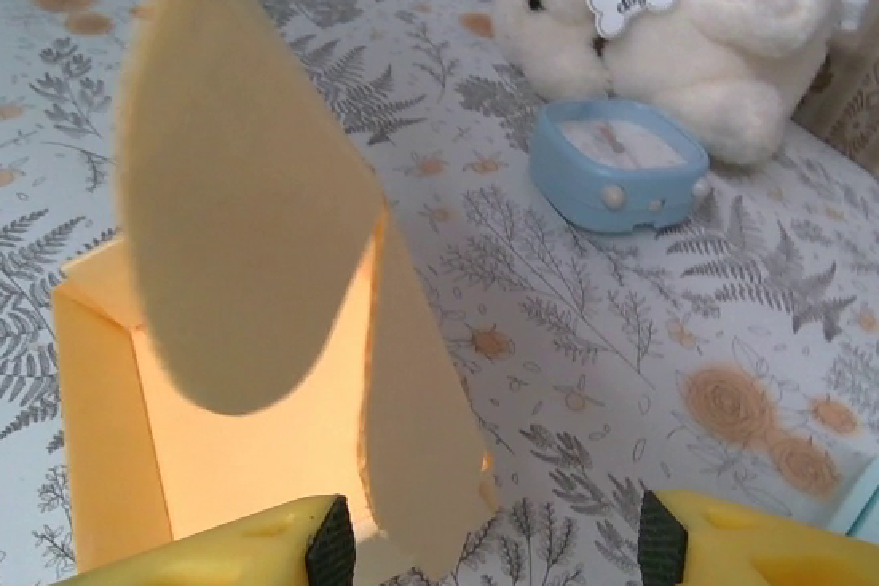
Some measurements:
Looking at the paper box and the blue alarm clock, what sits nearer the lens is the paper box.
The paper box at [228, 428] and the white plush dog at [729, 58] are 34.3 cm apart.
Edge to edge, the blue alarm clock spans 10.1 cm.
